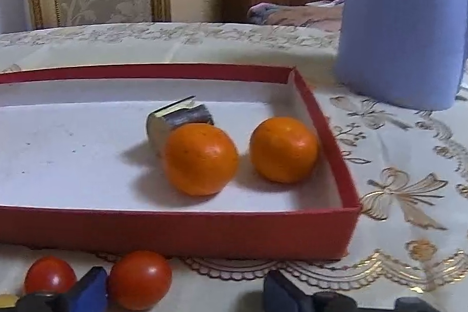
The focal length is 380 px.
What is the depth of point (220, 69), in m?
0.32
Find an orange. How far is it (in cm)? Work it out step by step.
Location: (201, 156)
Edges: (163, 159), (238, 159)
Span in the image = 238 - 163 = 75 px
True span ≈ 4.2 cm
Depth = focal length × true span / span in the image = 380 × 4.2 / 75 = 21.3 cm
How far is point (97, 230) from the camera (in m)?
0.17
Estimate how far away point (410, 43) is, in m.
0.31
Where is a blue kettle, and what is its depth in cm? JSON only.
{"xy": [405, 41], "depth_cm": 30.9}
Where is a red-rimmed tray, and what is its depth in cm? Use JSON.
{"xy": [70, 174], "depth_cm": 24.8}
